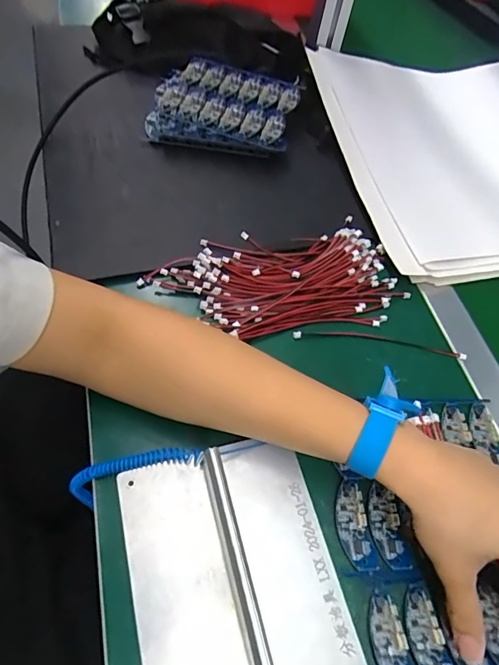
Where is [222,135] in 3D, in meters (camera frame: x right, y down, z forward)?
(-0.034, -0.245, 0.534)

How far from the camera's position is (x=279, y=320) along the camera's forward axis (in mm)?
434

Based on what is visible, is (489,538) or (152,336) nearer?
(489,538)

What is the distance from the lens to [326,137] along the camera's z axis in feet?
1.894

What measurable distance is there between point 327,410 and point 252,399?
53 mm

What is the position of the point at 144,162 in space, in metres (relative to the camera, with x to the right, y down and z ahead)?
(-0.130, -0.211, 0.534)

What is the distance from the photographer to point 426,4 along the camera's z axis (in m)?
0.947

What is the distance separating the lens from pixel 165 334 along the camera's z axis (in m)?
0.327

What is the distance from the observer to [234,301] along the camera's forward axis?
0.431m

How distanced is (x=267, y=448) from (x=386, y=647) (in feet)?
0.505

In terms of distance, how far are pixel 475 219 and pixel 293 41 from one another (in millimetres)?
356

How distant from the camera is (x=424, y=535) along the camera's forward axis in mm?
276

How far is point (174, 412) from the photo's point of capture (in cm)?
33.9

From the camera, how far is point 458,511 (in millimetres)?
269

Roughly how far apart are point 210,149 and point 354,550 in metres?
0.475

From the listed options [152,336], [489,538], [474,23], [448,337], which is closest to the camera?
[489,538]

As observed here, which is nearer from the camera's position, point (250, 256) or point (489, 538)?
point (489, 538)

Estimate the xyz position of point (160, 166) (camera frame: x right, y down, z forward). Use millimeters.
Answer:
(-109, -206, 533)

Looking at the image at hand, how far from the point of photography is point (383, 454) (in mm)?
277

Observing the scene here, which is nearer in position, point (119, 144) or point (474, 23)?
point (119, 144)

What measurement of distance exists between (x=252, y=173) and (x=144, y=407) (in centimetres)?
34.4

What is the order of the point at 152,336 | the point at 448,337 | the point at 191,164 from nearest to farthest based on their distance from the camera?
1. the point at 152,336
2. the point at 448,337
3. the point at 191,164

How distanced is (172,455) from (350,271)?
260 millimetres
